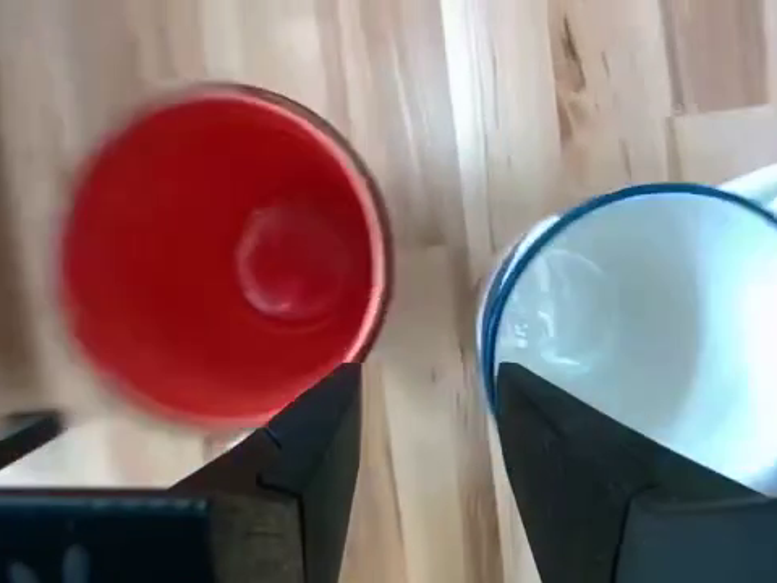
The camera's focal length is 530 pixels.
[request] Looking at the gripper, is the red mug at x=225, y=250 off to its left or its right?
[reply] Left.
[request] how far do the fingers have to go forward to get to the red mug at x=225, y=250
A rough figure will do. Don't use digits.
[reply] One hundred thirteen millimetres.
